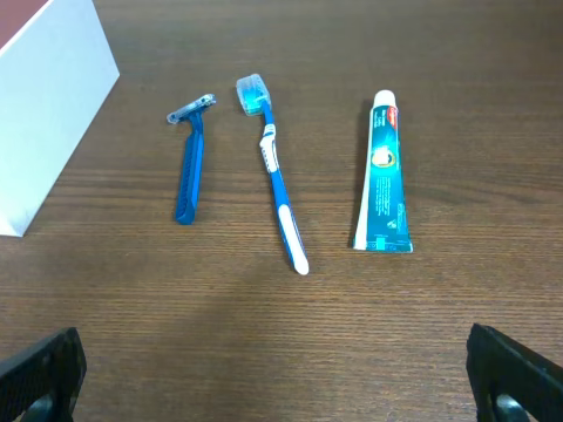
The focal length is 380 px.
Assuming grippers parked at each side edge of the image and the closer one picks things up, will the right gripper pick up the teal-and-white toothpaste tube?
yes
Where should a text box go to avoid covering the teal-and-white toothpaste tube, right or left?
left
